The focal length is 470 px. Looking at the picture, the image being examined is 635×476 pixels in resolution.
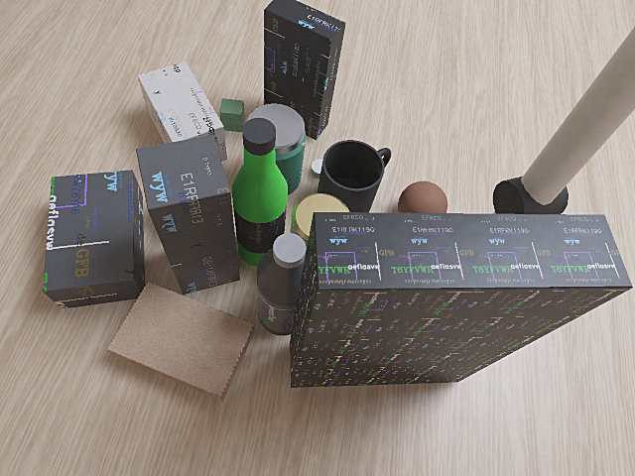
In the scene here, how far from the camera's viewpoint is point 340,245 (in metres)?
0.290

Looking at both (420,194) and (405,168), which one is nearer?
(420,194)

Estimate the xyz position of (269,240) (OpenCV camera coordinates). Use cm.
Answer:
(-5.6, 0.3, 55.0)

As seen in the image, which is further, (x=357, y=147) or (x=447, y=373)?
(x=357, y=147)

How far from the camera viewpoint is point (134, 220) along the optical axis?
56.6cm

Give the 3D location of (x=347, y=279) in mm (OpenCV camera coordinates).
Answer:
(18, 25, 280)

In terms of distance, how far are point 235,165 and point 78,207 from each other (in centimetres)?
21.7

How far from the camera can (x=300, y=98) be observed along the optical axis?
2.173 feet

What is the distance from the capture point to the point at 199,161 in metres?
0.432

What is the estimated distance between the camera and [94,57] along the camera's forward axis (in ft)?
2.468

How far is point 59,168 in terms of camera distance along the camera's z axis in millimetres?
649

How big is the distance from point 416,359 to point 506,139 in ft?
1.537

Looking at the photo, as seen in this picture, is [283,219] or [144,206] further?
[144,206]

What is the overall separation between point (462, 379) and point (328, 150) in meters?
0.324

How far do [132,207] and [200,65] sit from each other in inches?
12.52

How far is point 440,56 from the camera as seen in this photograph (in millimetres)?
838

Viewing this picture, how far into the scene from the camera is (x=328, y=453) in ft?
1.687

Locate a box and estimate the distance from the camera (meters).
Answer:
(302, 60), 0.605 meters
